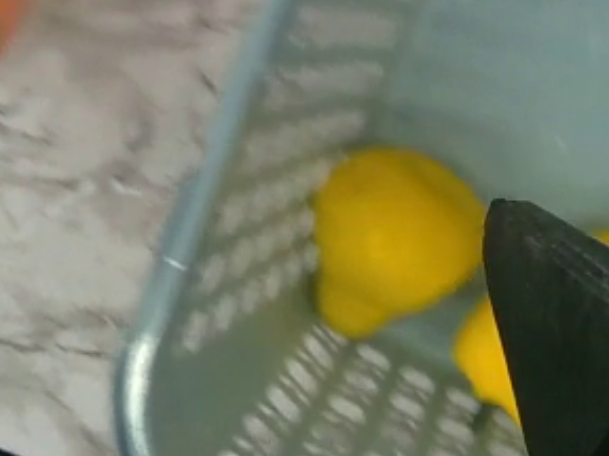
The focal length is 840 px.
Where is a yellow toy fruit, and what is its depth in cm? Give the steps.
Position in the image: (400, 220)
Edge pixels: (399, 148), (399, 315)
Size in the image = 315 - 148 = 167 px
Physical size ≈ 6.8 cm
Distance from the camera = focal length * physical size / size in the image = 840 * 6.8 / 167 = 34.2 cm
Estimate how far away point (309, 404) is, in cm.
33.6
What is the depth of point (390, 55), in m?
0.38
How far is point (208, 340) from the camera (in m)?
0.28
